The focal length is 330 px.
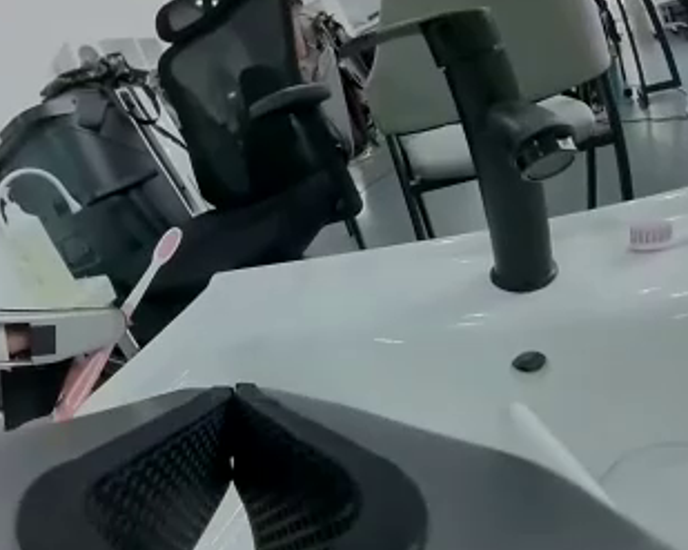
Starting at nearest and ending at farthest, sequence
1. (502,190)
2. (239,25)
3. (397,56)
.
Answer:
(502,190), (397,56), (239,25)

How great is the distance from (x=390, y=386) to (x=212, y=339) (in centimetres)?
18.6

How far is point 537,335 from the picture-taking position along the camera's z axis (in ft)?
0.673

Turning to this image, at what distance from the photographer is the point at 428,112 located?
1.799ft

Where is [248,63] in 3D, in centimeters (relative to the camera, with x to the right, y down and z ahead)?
(-23.2, -57.3, 77.6)

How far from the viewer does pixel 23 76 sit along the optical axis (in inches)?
44.53

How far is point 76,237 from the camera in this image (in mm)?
826

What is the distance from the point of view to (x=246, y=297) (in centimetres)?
36.6

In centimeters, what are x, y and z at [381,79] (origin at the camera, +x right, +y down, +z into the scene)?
(8.3, -33.8, 54.9)

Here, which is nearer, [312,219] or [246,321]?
[246,321]

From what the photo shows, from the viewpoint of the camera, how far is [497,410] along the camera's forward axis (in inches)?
6.90

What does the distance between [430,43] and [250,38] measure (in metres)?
0.810

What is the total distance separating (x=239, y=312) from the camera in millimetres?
342

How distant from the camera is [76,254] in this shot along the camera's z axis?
854 mm

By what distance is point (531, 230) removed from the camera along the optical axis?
21.7 centimetres

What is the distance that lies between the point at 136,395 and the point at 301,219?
403 mm

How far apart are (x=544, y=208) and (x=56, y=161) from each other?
1.157 m

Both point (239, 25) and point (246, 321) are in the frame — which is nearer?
point (246, 321)

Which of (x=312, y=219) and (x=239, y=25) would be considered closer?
(x=312, y=219)

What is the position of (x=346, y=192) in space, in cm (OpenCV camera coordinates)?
(0.8, -16.1, 66.6)

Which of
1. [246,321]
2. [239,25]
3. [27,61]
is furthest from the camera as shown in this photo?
[27,61]

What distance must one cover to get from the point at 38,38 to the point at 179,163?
166.8 cm

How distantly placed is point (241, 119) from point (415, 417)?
893mm
